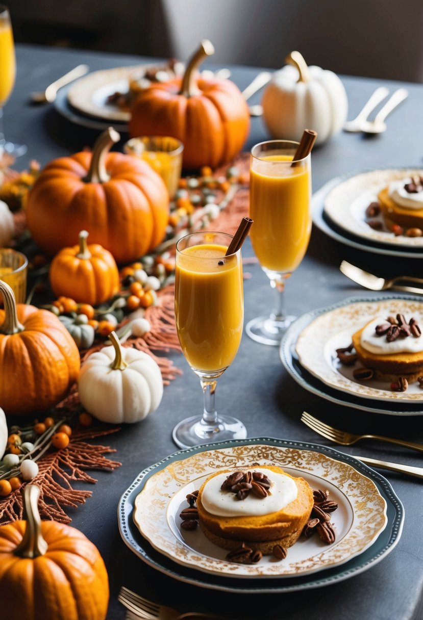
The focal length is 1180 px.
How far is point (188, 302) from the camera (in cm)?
113.8
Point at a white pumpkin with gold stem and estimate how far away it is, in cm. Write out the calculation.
Position in the image: (120, 384)
Endpoints: (79, 375), (163, 394)
Size in the image = sqrt((163 - 79)**2 + (394 - 375)**2) = 86 px
Physical size ~ 8.6 cm
Distance from the camera = focal length * physical size / size in the image = 1180 * 8.6 / 86 = 118.0 cm
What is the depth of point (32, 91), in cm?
207.8
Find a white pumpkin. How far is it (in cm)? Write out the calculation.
Position in the image: (304, 101)
Endpoints: (263, 94), (347, 109)
Size in the image = sqrt((347 - 263)**2 + (109 - 94)**2) = 85 px
Physical size ~ 12.9 cm
Distance from the camera = focal length * physical size / size in the image = 1180 * 12.9 / 85 = 179.1 cm
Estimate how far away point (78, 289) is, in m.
1.380
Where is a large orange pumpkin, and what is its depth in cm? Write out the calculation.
Position in the image: (99, 202)
Endpoints: (28, 200), (167, 204)
Size in the image = sqrt((167 - 28)**2 + (204 - 200)**2) = 139 px
Physical size ~ 17.5 cm
Distance from the camera = focal length * physical size / size in the image = 1180 * 17.5 / 139 = 148.6 cm
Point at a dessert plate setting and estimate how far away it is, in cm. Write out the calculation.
Position in the image: (302, 559)
Endpoints: (118, 514), (401, 517)
Size in the image = sqrt((401 - 118)**2 + (517 - 514)**2) = 283 px
Physical size ~ 24.5 cm
Distance from the camera = focal length * physical size / size in the image = 1180 * 24.5 / 283 = 102.2 cm
